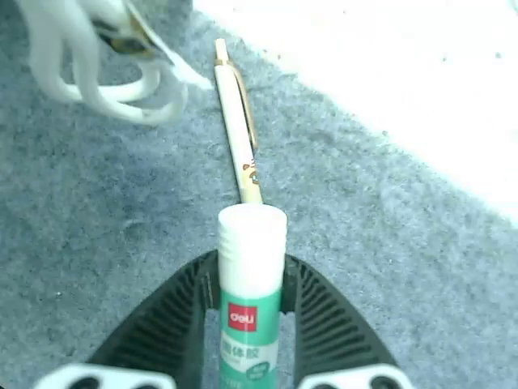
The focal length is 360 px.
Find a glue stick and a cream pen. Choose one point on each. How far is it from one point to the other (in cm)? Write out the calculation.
Glue stick: at (252, 229), depth ≈ 11.1 cm
Cream pen: at (239, 130), depth ≈ 18.9 cm
Offset across the image ≈ 4.5 cm
Depth offset = 18.9 - 11.1 = 7.8 cm
Straight-line distance = sqrt(offset across the image^2 + depth offset^2) = sqrt(4.5^2 + 7.8^2) = 9.0 cm
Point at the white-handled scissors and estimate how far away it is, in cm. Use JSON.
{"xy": [114, 68], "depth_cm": 19.9}
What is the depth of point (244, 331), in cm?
11.7
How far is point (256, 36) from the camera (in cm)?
19.6
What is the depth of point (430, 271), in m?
0.196
